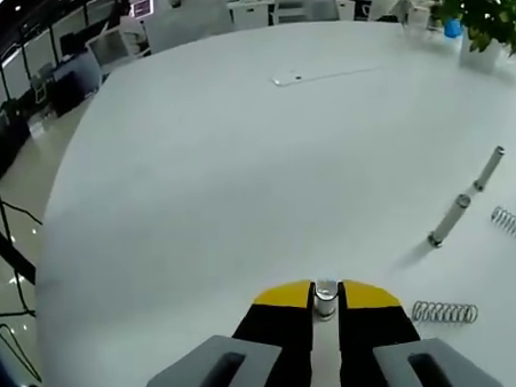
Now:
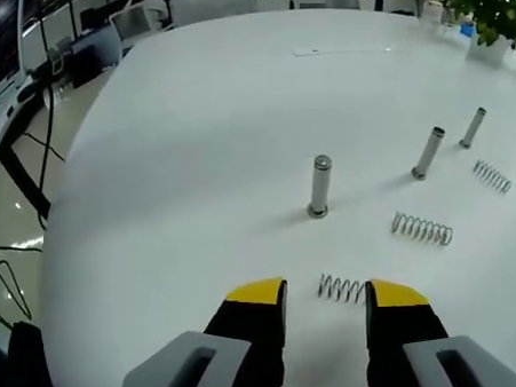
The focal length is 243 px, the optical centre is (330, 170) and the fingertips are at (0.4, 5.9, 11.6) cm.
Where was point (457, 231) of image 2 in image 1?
[480, 307]
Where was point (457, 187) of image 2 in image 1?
[476, 247]
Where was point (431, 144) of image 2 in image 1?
[454, 214]
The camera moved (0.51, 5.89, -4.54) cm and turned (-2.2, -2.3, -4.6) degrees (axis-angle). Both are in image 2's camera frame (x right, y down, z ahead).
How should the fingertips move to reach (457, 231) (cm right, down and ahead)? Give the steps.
Same point in image 1: (480, 307)
Lens distortion: too large to triangulate
Estimated depth ≈ 19.7 cm
Right of the camera ≈ 11.7 cm
Down from the camera ≈ 5.6 cm
From the fingertips = (right, down, depth) - fingertips = (11.7, 5.6, 19.7) - (0.4, 5.9, 11.6) = (11.3, -0.3, 8.1) cm
Between the fingers? no
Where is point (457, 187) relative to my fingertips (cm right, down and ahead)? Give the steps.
Same point in image 1: (476, 247)
Lens distortion: too large to triangulate
Estimated depth ≈ 23.6 cm
Right of the camera ≈ 13.7 cm
Down from the camera ≈ 1.8 cm
From the fingertips = (right, down, depth) - fingertips = (13.7, 1.8, 23.6) - (0.4, 5.9, 11.6) = (13.3, -4.1, 12.0) cm
Between the fingers? no
